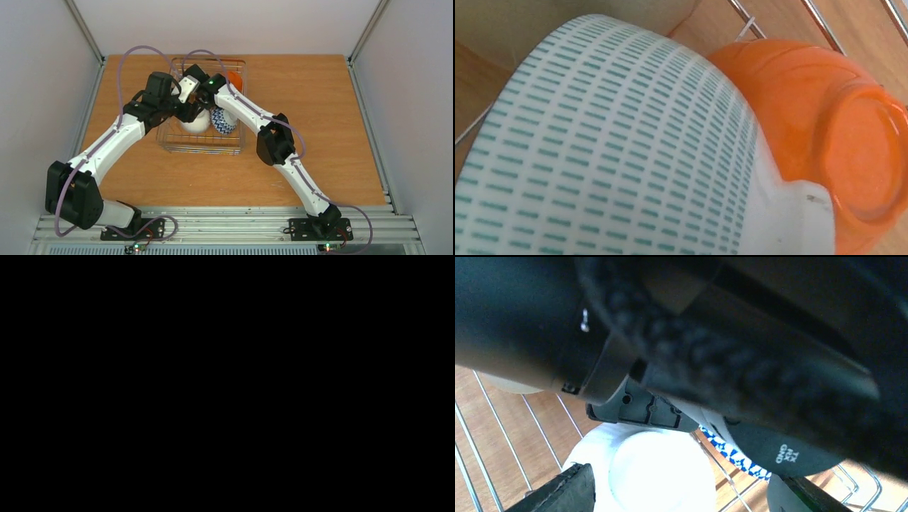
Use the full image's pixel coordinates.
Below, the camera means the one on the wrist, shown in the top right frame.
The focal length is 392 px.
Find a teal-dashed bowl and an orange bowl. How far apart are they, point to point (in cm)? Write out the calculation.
Teal-dashed bowl: pixel (603, 215), depth ≈ 6.4 cm
Orange bowl: pixel (842, 147), depth ≈ 13.6 cm
Difference across the image ≈ 7.6 cm
Depth difference = 13.6 - 6.4 = 7.2 cm
Total distance = √(difference across the image² + depth difference²) = √(7.6² + 7.2²) = 10.5 cm
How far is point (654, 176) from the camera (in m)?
0.069
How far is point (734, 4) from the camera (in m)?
0.213
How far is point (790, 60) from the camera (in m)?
0.141
